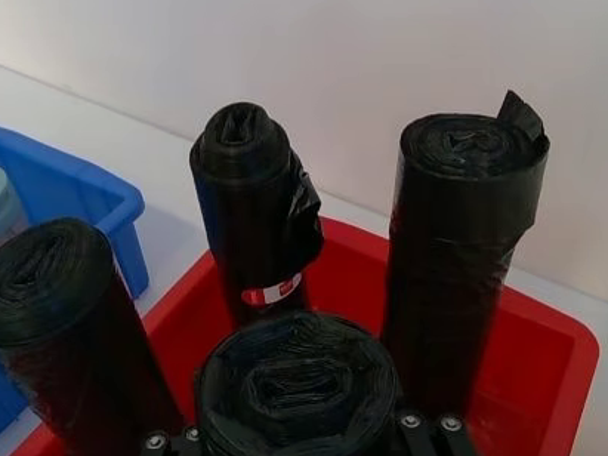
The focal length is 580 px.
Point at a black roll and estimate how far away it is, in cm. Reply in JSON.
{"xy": [471, 171], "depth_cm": 18.1}
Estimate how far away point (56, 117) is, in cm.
51.0
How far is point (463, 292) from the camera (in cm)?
21.2
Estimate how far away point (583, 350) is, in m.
0.238
